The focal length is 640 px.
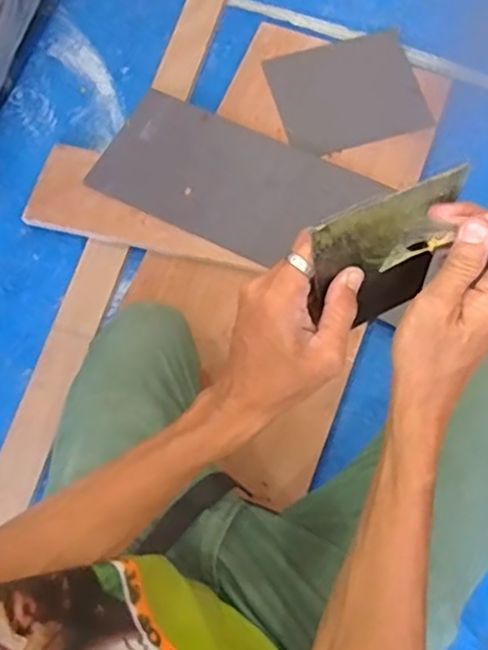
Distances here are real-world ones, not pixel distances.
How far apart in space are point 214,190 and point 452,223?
0.624 m

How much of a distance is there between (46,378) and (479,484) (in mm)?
599

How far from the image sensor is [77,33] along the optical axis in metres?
1.114

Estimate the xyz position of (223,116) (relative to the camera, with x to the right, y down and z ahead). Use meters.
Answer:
(-0.032, -0.336, 1.030)

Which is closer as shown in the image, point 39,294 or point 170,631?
point 170,631

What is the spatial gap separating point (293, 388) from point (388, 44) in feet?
2.899

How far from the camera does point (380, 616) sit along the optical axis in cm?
39.4

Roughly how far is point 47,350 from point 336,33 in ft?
2.349

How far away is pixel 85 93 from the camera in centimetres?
108.7

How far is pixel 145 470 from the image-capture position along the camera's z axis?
42.1 centimetres

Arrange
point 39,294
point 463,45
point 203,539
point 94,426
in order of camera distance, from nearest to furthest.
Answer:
point 203,539, point 94,426, point 39,294, point 463,45

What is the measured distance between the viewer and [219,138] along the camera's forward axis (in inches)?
39.48

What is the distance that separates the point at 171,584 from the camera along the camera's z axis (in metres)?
0.467

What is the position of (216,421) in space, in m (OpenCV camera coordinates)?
(-0.017, 0.061, 0.417)

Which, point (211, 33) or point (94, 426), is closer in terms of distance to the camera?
point (94, 426)

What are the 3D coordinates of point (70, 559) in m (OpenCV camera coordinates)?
(-0.108, 0.147, 0.416)

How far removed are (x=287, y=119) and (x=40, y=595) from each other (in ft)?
2.742

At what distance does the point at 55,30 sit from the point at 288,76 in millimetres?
404

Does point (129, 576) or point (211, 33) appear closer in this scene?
point (129, 576)

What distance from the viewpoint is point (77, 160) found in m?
1.003

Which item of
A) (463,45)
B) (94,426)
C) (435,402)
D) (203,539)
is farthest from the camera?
(463,45)

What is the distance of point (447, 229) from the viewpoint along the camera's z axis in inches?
15.71

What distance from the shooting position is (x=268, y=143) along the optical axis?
1.011 meters
